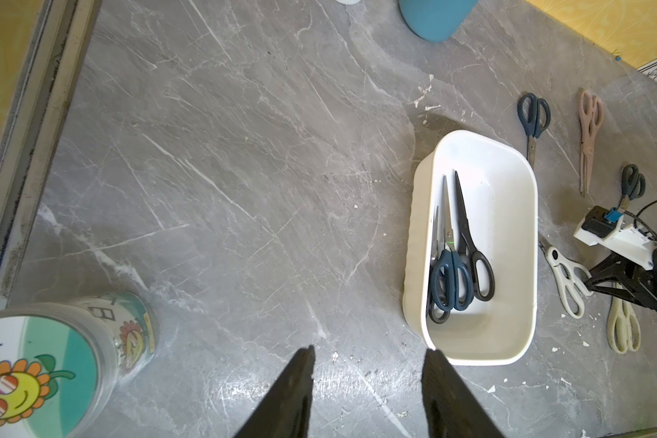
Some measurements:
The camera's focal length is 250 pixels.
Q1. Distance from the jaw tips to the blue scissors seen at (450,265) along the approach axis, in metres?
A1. About 0.203 m.

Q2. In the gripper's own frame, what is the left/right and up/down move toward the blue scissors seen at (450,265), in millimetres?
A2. It's 109 mm to the right and 108 mm down.

